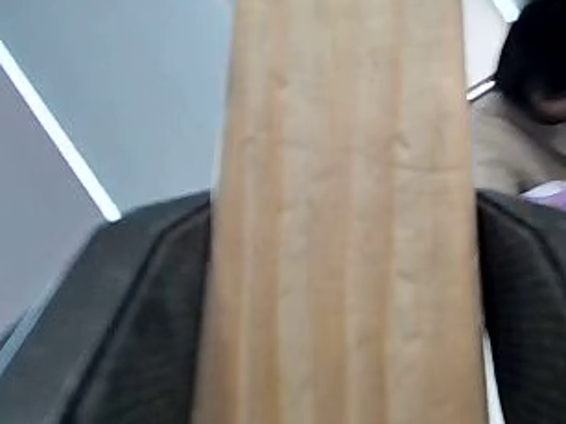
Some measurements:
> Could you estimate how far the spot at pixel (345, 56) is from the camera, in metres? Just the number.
0.084
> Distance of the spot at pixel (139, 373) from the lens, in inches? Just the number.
2.5
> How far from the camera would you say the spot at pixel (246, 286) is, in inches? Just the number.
3.1
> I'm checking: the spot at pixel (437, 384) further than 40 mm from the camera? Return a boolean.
true
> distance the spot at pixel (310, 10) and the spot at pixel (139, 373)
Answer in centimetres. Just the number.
5.8
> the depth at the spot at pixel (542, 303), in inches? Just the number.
2.5
